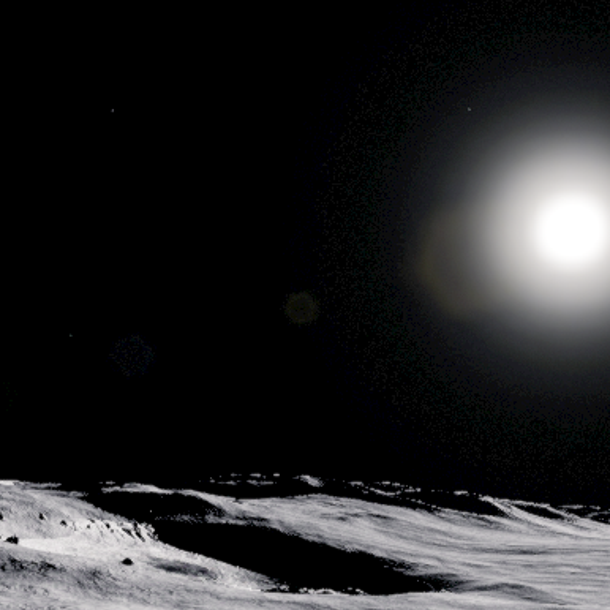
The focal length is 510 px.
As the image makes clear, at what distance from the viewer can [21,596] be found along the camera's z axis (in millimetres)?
60199

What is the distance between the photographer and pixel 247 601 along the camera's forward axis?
75.2m

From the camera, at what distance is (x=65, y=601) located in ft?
200

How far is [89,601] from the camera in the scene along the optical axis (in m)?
63.2
